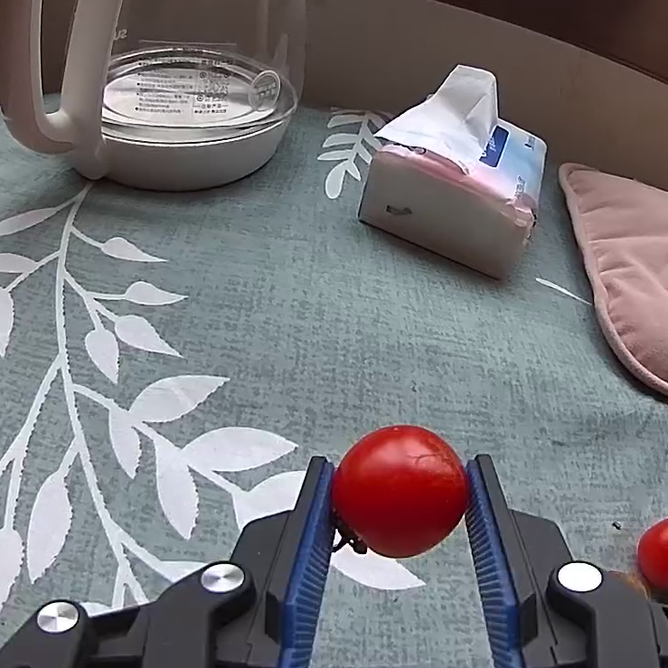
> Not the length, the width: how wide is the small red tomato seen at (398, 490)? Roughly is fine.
I'd say 1 inch.
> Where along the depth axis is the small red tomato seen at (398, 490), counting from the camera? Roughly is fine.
Roughly 4 inches from the viewpoint.
